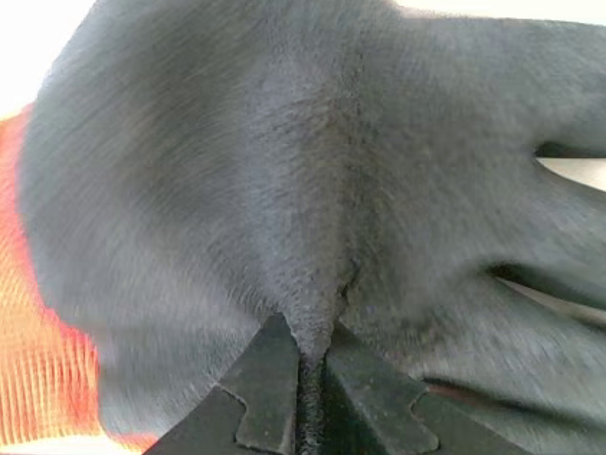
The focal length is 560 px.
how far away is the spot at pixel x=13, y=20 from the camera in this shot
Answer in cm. 12.6 centimeters.
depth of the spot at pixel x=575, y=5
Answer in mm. 128 millimeters.
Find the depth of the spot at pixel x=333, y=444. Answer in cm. 8.1 centimeters.
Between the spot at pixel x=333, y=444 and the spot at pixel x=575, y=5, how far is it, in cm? 10.8 centimeters.
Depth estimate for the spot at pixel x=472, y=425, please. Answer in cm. 6.6 centimeters.
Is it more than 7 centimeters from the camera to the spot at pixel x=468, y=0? Yes.
